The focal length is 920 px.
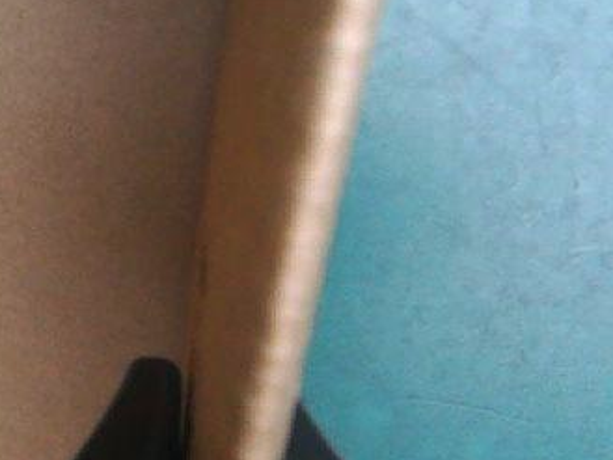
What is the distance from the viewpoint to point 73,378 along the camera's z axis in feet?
0.56

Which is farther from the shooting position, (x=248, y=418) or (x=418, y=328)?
(x=418, y=328)

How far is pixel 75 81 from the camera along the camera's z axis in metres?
0.16

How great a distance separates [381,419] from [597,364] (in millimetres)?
42

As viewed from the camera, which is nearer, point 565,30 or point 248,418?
point 248,418

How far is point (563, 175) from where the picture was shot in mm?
175

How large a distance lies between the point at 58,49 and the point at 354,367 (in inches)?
3.25

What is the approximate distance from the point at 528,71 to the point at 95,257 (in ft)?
0.28

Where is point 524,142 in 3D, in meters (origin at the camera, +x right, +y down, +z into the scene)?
(0.039, -0.016, 0.173)

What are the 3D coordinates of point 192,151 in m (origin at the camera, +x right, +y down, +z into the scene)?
(-0.020, -0.014, 0.162)

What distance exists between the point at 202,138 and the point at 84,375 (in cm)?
5.1

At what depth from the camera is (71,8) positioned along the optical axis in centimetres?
15.1

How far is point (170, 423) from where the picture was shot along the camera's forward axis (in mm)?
100

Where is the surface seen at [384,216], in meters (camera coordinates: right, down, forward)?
(0.014, -0.003, 0.175)

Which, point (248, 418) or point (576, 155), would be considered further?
point (576, 155)

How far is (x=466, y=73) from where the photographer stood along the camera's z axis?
6.65 inches

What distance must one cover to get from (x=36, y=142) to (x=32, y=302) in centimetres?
3.1

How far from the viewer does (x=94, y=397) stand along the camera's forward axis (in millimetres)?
173

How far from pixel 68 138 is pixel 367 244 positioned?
0.195ft

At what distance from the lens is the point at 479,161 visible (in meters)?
0.17

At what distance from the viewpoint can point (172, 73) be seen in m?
0.16
